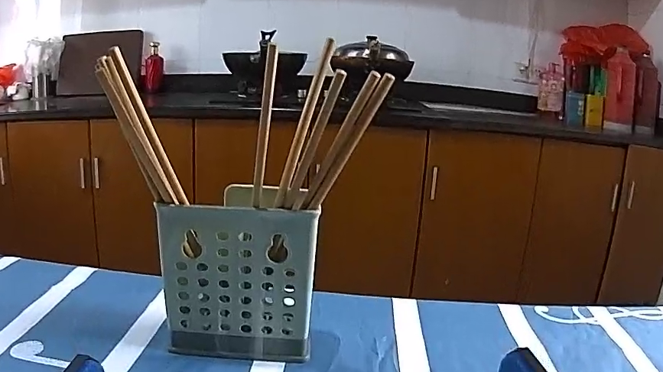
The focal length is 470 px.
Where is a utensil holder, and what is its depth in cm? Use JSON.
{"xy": [234, 263], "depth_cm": 38.6}
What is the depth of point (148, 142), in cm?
34.6
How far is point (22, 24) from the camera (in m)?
1.943
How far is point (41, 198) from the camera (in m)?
1.589
